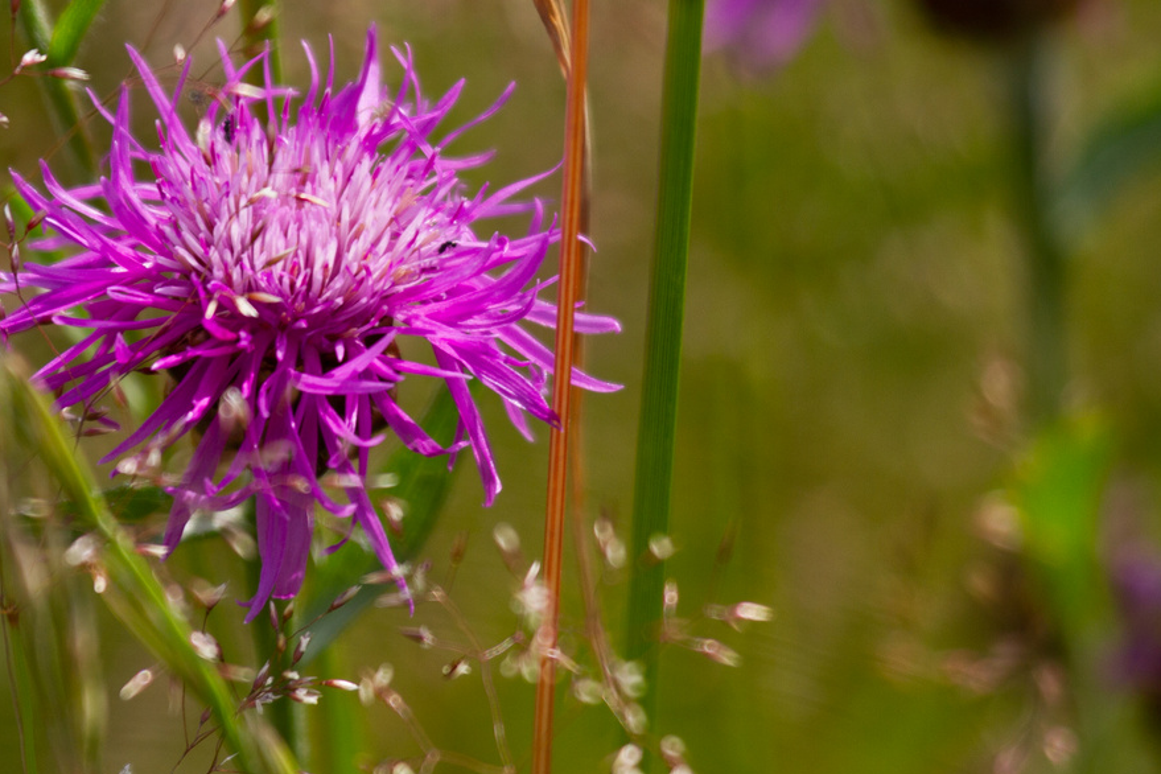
Does a 3 cm opening suffice to grasp the purple knapweed flower located at [288, 293] across its width? Reply YES or NO.
NO

To pick up the narrow green leaf located at [408, 542], how wide is it across in cm?
0.5 cm

Between the purple knapweed flower located at [288, 293] and the narrow green leaf located at [408, 542], what's the distance in cm?
2.2 cm

What's the depth to the purple knapweed flower located at [288, 293] in cm?
16.9 cm

